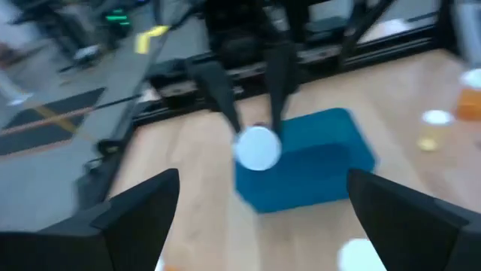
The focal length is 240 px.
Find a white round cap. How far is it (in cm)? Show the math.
Location: (258, 149)
Endpoints: (241, 132), (274, 165)
Size in the image = √((274 - 241)² + (165 - 132)²) = 47 px
Physical size ≈ 2.7 cm
Distance = focal length × physical size / size in the image = 240 × 2.7 / 47 = 13.8 cm
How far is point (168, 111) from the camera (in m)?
0.61
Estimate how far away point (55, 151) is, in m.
2.33
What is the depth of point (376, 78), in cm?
49.2
